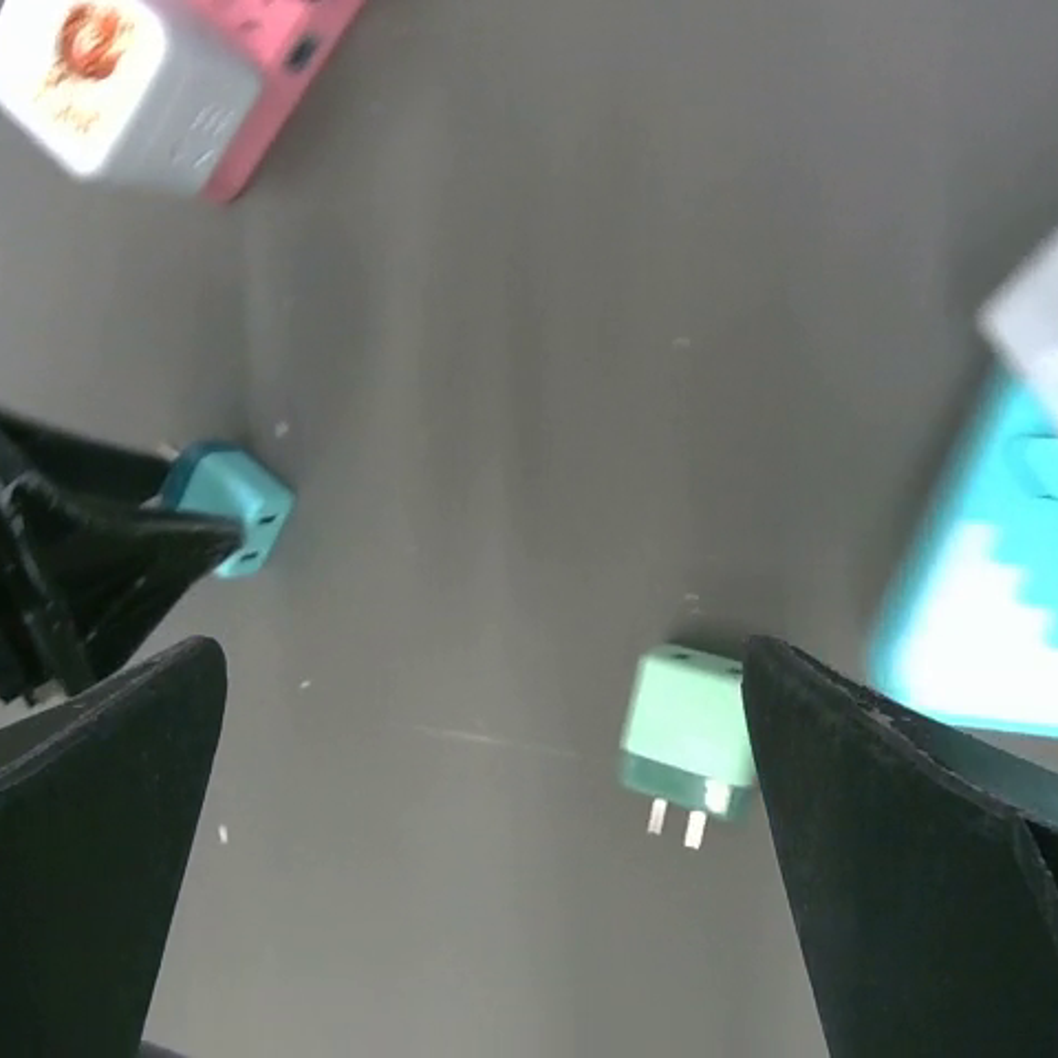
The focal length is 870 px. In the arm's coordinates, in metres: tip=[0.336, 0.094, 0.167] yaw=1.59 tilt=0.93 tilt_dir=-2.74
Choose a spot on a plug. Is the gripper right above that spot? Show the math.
Plug: at (684, 748)
Where the gripper would land: (693, 583)
Error right in the picture ≈ 0.004 m
Error up in the picture ≈ -0.049 m
Picture right, in the arm's axes = (cos(yaw), sin(yaw)) = (cos(1.59), sin(1.59)) = (-0.019, 1.000)
Picture up, in the arm's axes = (-sin(yaw), cos(yaw)) = (-1.000, -0.019)
Move = error right × picture right + error up × picture up = 0.004 × (-0.019, 1.000) + (-0.049) × (-1.000, -0.019) = (0.049, 0.005) m
Target = tip + move = (0.336, 0.094) + (0.049, 0.005) = (0.385, 0.099) m
Distance to move = √(0.049² + 0.005²) = 0.049 m
Lined up (within 0.02 m)? 0.049 ≥ 0.02, so no
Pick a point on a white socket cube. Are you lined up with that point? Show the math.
White socket cube: at (135, 93)
Where the gripper would land: (693, 583)
Error right in the picture ≈ -0.152 m
Error up in the picture ≈ 0.152 m
Picture right, in the arm's axes = (cos(yaw), sin(yaw)) = (cos(1.59), sin(1.59)) = (-0.019, 1.000)
Picture up, in the arm's axes = (-sin(yaw), cos(yaw)) = (-1.000, -0.019)
Move = error right × picture right + error up × picture up = -0.152 × (-0.019, 1.000) + 0.152 × (-1.000, -0.019) = (-0.149, -0.155) m
Target = tip + move = (0.336, 0.094) + (-0.149, -0.155) = (0.187, -0.061) m
Distance to move = √((-0.149)² + (-0.155)²) = 0.215 m
Lined up (within 0.02 m)? 0.215 ≥ 0.02, so no
